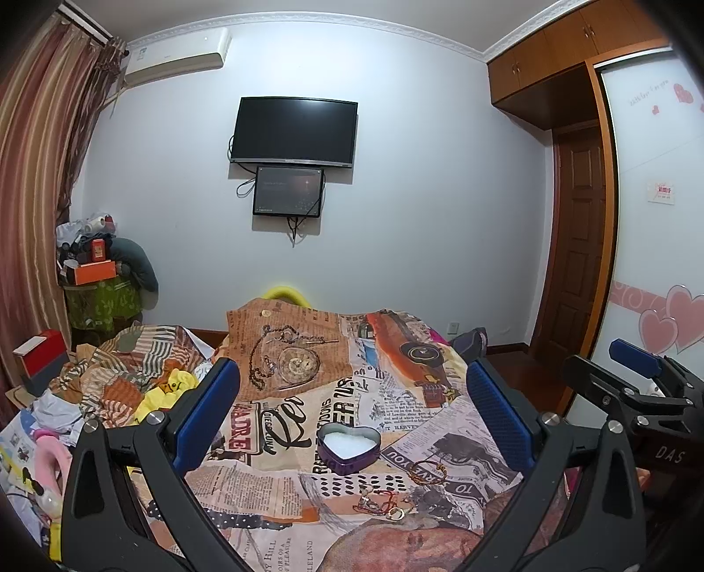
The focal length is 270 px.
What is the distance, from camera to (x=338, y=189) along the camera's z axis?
61.49 inches

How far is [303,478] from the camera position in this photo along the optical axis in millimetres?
306

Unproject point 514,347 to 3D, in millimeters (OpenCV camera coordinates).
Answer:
(1466, 582, 2089)

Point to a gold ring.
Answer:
[396, 513]

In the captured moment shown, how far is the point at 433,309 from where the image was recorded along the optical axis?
185.7 cm

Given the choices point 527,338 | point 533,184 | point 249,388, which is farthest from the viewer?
point 527,338

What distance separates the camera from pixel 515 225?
1829 millimetres

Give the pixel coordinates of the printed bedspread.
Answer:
(282, 493)

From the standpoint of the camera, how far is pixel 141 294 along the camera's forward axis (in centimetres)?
144.6

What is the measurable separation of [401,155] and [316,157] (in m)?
0.550

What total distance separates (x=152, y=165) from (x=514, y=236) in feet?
8.809

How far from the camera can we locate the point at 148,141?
48.96 inches

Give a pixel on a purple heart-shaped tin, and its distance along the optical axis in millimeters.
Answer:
(349, 444), 372 millimeters

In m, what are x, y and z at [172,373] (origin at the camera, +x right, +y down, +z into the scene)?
(-0.520, 0.261, 0.625)

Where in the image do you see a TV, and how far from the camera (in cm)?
(294, 132), 137.3 cm

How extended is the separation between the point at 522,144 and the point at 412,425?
89.93 inches

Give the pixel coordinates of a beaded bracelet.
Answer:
[427,471]

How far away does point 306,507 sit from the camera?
25.4 centimetres

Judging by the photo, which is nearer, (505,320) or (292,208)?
(292,208)

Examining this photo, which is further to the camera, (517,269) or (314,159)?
(517,269)

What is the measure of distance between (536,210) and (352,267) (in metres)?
1.636

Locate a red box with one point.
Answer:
(39, 357)

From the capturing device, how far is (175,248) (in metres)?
1.446
